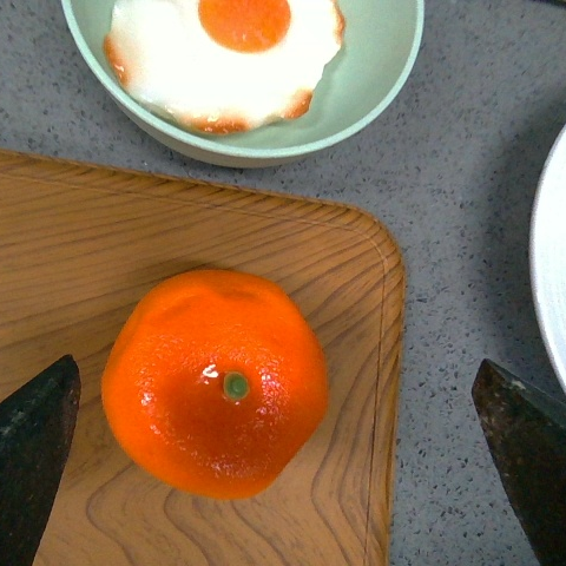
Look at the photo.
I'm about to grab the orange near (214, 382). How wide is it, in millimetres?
I'd put it at 67 millimetres.
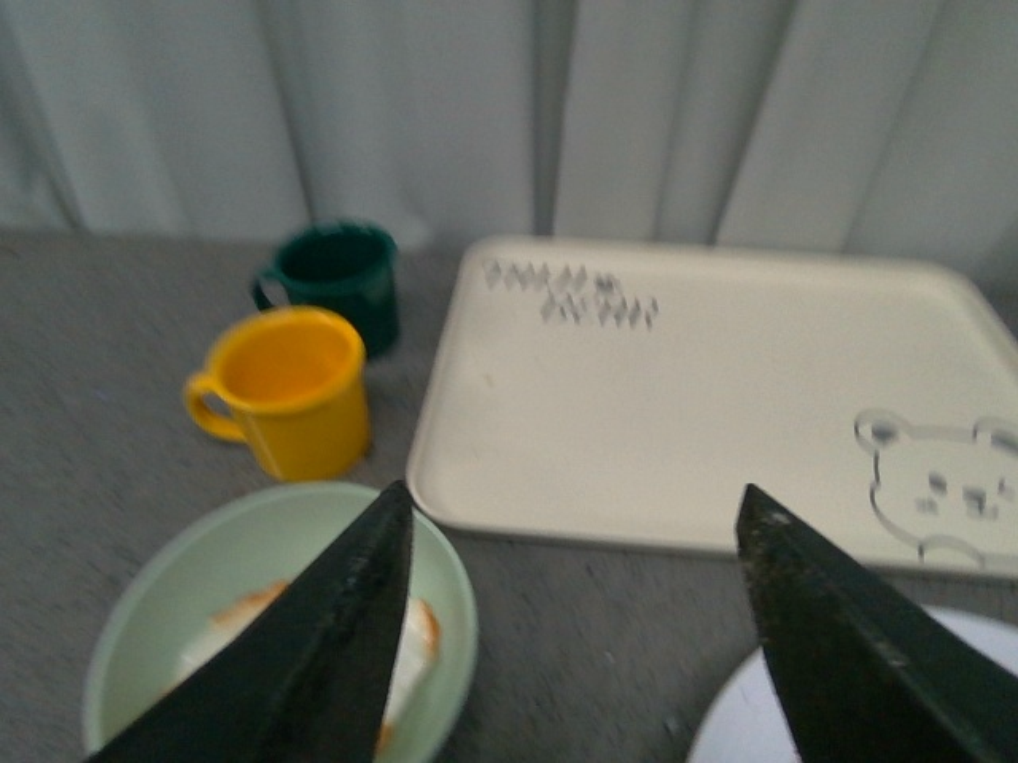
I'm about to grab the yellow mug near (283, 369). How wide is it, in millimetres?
I'd put it at 96 millimetres.
